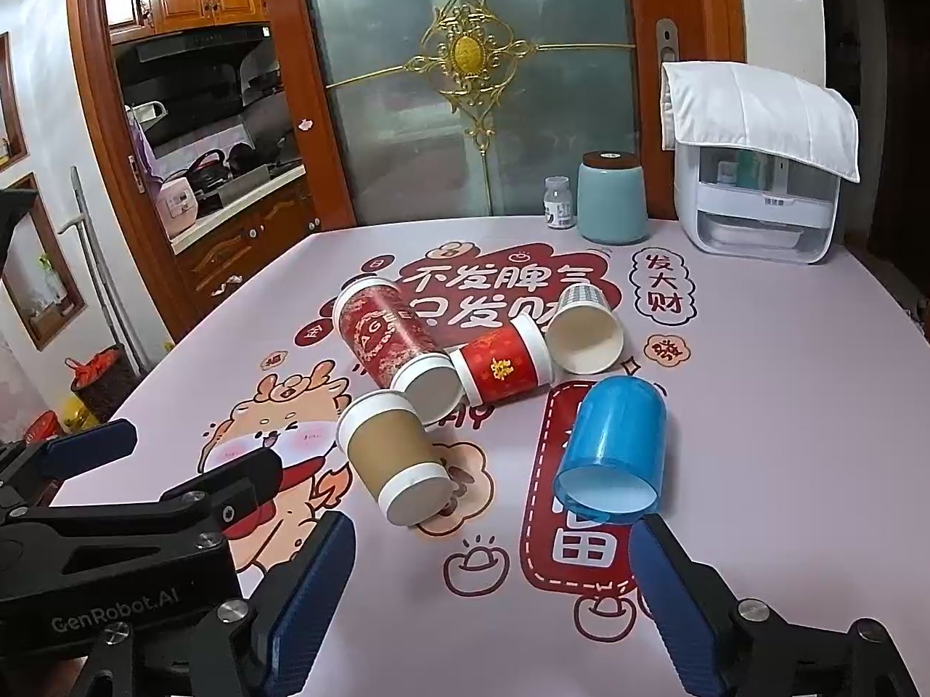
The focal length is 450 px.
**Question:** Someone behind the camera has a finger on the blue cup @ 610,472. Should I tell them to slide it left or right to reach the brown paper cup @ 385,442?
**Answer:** left

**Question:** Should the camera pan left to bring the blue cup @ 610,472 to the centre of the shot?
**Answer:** no

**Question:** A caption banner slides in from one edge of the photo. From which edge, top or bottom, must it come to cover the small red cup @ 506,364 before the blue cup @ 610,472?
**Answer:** top

